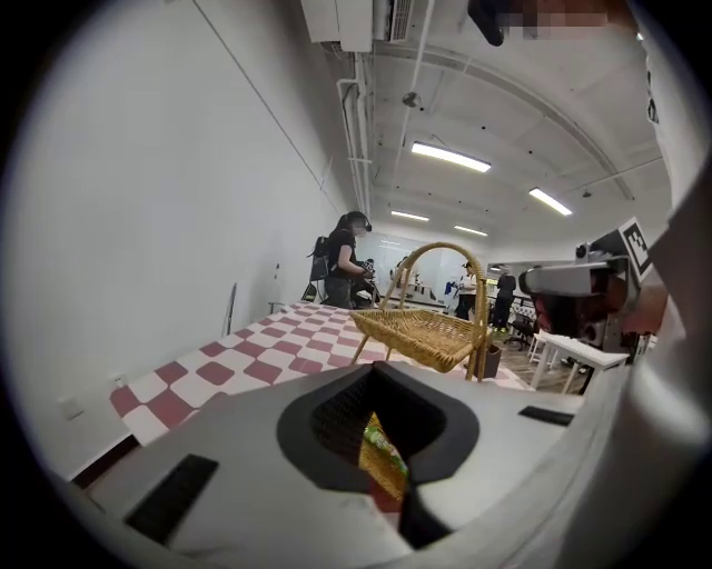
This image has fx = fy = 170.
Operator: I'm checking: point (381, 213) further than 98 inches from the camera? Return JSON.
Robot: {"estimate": true}
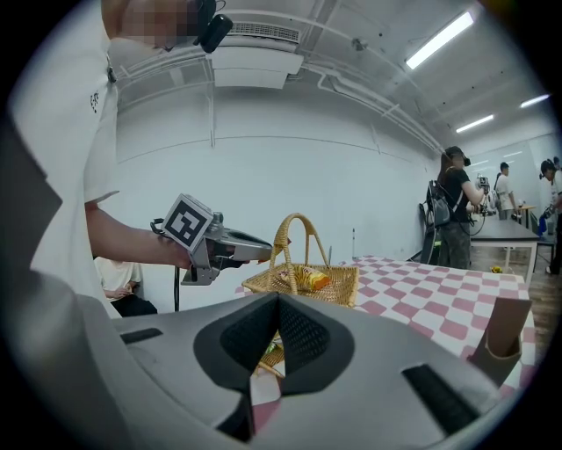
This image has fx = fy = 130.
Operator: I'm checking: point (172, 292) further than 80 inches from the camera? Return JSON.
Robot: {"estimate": false}
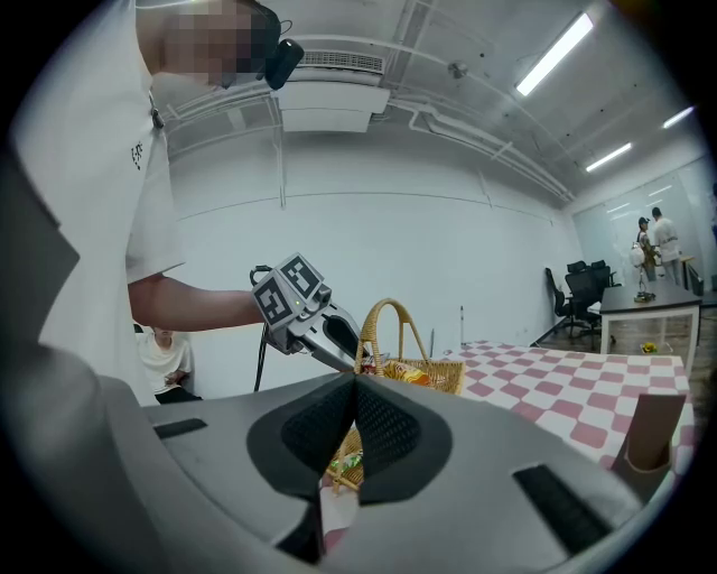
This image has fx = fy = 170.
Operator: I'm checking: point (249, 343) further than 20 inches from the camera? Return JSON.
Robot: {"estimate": true}
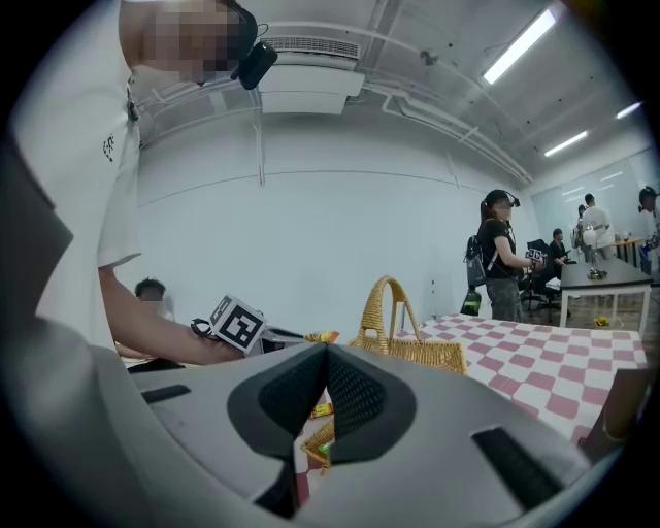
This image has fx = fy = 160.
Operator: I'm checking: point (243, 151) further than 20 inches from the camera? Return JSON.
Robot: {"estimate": true}
